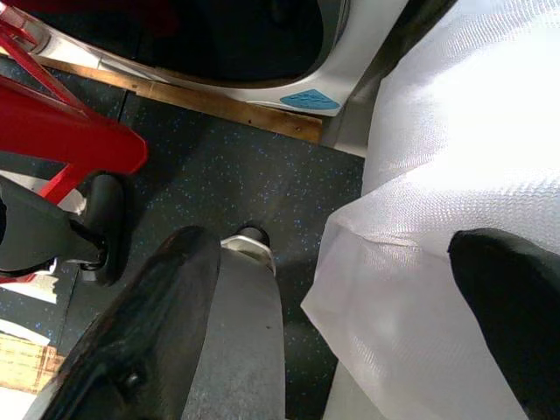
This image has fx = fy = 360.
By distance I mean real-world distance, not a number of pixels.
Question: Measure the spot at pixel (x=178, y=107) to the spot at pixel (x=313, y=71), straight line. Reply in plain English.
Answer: approx 0.30 m

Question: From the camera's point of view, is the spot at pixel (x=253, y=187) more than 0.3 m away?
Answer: Yep

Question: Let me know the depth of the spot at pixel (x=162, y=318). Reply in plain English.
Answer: Its depth is about 0.06 m.

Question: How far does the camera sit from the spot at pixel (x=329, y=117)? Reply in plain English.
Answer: 0.75 m.

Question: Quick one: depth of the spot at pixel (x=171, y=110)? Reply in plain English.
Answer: It's about 0.64 m away.

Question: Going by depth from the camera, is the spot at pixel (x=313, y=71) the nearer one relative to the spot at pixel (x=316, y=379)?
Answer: Yep

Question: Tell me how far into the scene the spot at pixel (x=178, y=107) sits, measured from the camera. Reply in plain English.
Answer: Maybe 0.64 m.

